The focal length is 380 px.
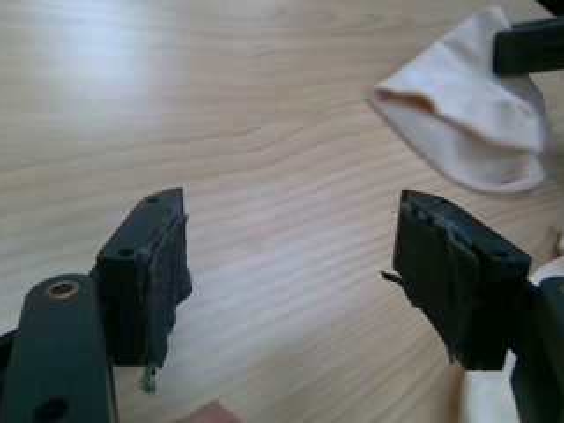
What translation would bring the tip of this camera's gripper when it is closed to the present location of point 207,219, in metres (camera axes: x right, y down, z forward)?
(-0.028, -0.005, 0.021)

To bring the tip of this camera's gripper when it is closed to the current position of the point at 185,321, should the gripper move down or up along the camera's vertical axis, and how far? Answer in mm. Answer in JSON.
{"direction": "down", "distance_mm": 25}

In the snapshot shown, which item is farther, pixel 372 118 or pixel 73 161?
pixel 372 118

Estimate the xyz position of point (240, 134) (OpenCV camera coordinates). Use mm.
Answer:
(-18, -33, 165)

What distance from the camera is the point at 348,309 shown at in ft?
0.45

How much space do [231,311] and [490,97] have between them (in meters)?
0.19

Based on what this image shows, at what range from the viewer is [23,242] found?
10.6 centimetres

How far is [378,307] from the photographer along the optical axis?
143 mm

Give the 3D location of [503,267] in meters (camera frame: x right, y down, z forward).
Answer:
(0.039, 0.010, 0.070)

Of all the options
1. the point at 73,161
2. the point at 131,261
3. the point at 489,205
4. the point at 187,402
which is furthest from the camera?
the point at 489,205

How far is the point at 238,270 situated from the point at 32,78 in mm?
108

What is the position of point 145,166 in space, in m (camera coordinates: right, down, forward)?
(-0.050, -0.016, 0.136)

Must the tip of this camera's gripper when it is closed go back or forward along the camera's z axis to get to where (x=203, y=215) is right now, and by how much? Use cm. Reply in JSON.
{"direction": "forward", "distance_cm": 2.1}

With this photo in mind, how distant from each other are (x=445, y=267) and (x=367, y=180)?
0.338 feet

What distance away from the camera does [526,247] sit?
0.655 feet

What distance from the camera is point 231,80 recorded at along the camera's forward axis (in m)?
0.18

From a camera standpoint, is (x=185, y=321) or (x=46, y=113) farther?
(x=46, y=113)

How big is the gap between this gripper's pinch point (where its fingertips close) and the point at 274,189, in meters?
0.04

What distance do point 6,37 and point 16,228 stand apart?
89 mm

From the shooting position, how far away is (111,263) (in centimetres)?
6.6

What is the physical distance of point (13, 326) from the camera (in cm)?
9.3

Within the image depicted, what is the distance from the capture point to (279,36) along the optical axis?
22.3 centimetres

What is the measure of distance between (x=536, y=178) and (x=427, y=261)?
19.7cm

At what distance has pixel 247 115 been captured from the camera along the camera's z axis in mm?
174

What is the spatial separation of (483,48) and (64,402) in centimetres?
25.2

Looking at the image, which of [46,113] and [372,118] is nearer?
[46,113]

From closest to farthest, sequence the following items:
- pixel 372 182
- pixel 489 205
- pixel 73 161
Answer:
pixel 73 161 → pixel 372 182 → pixel 489 205
